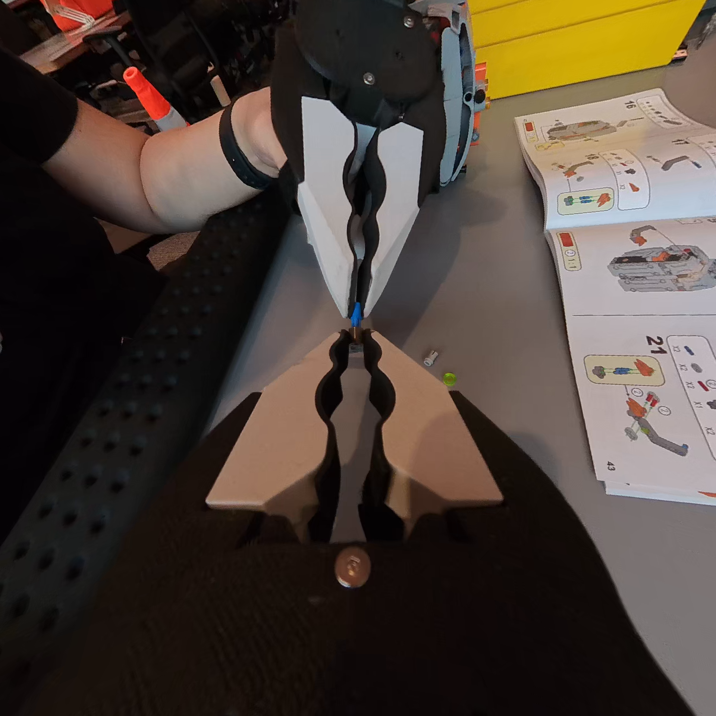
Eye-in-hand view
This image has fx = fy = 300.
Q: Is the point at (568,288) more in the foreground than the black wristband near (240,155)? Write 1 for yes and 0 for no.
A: 1
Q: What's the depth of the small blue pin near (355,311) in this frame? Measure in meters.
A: 0.15 m
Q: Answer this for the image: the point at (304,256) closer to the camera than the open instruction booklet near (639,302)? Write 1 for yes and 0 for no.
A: 0
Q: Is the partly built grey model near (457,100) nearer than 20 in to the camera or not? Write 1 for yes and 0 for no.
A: 1
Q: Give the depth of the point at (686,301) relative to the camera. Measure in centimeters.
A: 18 cm
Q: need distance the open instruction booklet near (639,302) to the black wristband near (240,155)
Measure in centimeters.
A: 31 cm
